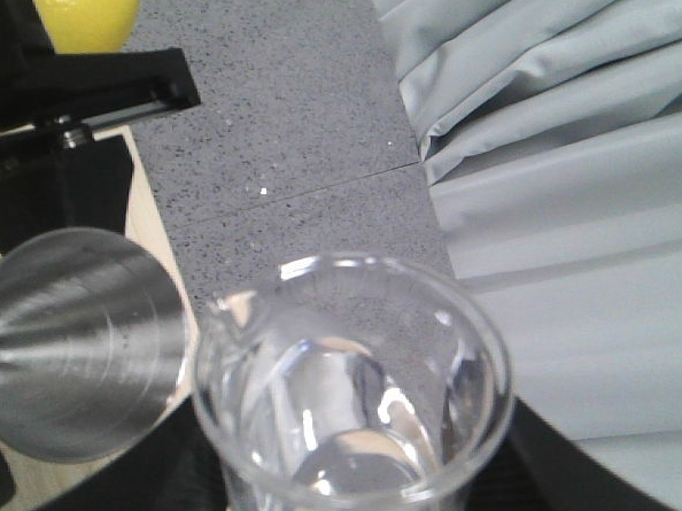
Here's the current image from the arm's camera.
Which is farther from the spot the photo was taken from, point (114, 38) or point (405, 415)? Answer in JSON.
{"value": "point (114, 38)"}

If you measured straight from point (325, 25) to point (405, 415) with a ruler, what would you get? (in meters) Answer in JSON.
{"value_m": 0.441}

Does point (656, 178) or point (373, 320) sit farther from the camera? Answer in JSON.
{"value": "point (656, 178)"}

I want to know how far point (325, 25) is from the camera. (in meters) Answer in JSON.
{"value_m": 0.488}

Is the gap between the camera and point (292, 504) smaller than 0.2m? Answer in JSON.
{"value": true}

